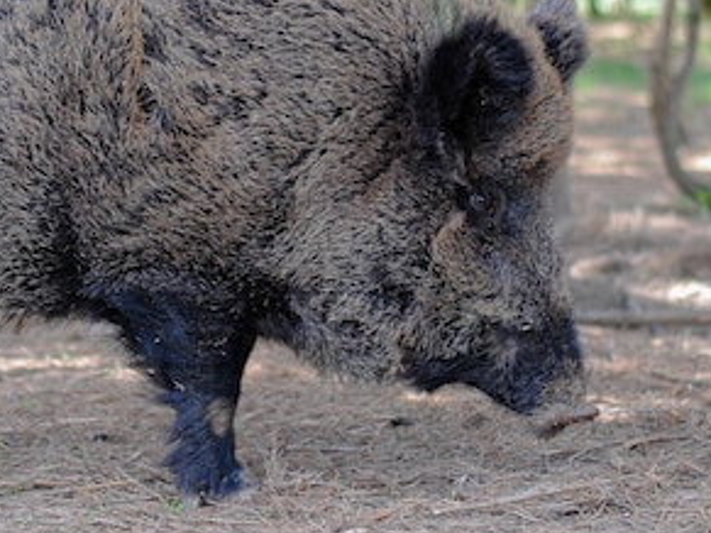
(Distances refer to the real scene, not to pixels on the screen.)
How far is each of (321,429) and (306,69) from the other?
1734 mm

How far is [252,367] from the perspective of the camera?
7679 mm

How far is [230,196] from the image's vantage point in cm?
526

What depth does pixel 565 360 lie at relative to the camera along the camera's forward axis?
5.54 m

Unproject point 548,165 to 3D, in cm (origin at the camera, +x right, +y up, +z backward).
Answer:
(65, 34, -555)

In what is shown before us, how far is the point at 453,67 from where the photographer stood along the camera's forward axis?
17.0ft

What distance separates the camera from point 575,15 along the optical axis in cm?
590

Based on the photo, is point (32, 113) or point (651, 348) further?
point (651, 348)

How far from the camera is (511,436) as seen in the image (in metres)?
6.24

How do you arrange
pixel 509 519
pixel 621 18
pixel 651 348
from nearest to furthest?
pixel 509 519 → pixel 651 348 → pixel 621 18

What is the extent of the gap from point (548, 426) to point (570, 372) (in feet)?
0.64

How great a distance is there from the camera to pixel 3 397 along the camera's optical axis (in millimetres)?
6856

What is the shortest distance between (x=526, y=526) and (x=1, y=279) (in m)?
1.93

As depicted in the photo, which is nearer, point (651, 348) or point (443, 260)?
point (443, 260)

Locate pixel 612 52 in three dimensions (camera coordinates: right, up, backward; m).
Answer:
(3.23, 2.71, -20.95)

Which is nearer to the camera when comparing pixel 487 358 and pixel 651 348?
pixel 487 358

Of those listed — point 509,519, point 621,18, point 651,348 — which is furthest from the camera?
point 621,18

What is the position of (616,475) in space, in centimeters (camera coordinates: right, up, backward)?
(87, -70, -556)

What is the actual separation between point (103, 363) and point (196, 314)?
2.35 m

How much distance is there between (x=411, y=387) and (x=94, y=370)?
7.23ft

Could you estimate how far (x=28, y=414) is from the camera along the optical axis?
655 centimetres

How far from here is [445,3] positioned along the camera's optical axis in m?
5.42

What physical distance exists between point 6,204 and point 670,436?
8.32ft
